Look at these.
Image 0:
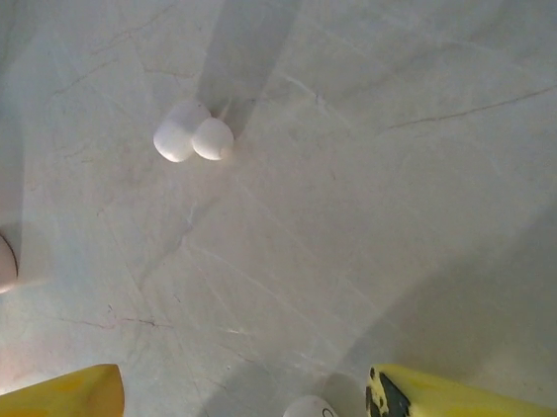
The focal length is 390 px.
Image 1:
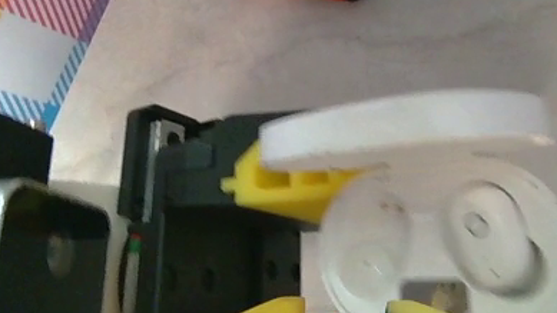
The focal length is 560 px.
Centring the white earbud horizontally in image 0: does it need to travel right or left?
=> right
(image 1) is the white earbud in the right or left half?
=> right
